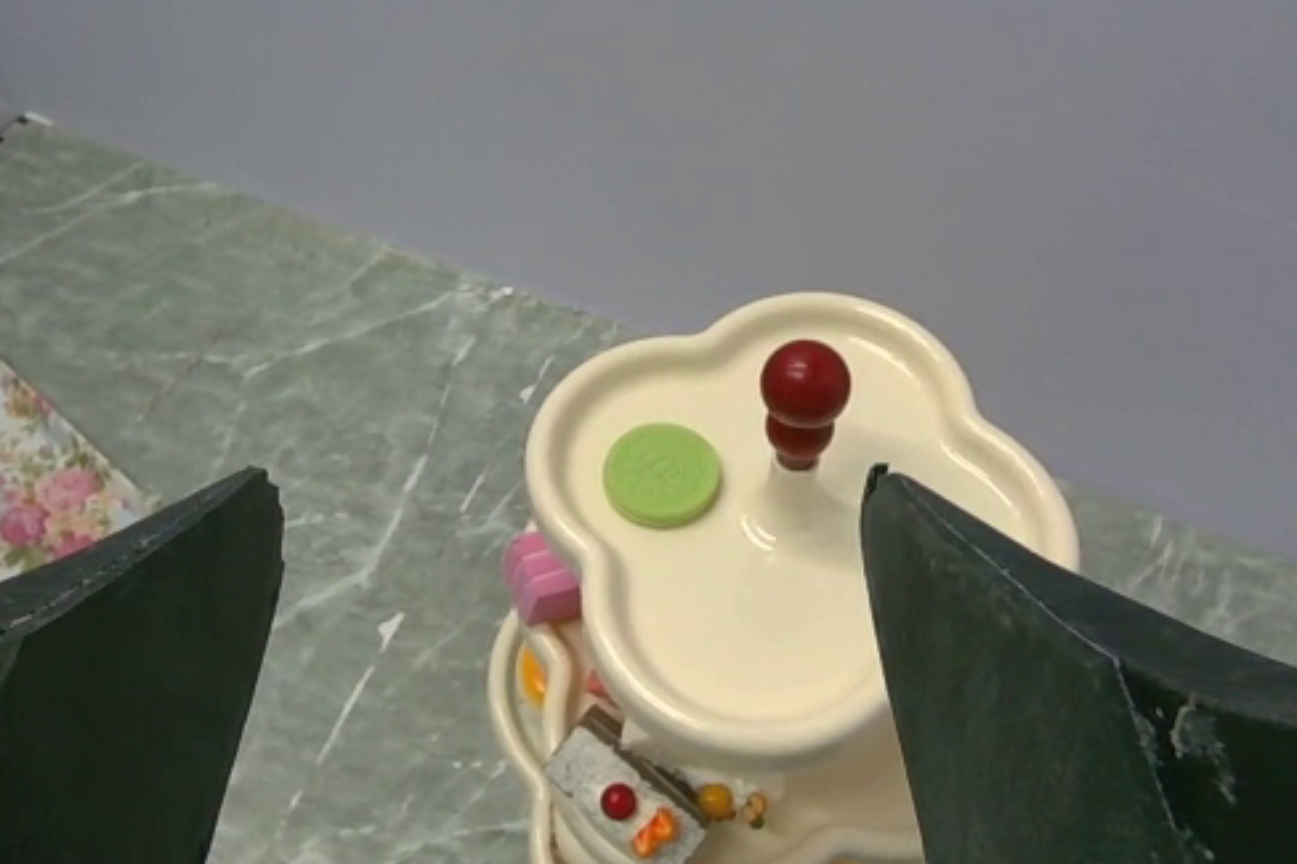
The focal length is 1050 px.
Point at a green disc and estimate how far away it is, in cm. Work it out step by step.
Pixel: (660, 466)
Edge pixels: (604, 475), (718, 475)
Size in the image = 718 - 604 = 114 px
Real size ≈ 4.3 cm
Depth = focal length * real size / size in the image = 1050 * 4.3 / 114 = 39.6 cm
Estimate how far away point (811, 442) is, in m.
0.35
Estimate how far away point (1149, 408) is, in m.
0.67
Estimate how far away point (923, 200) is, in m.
0.63
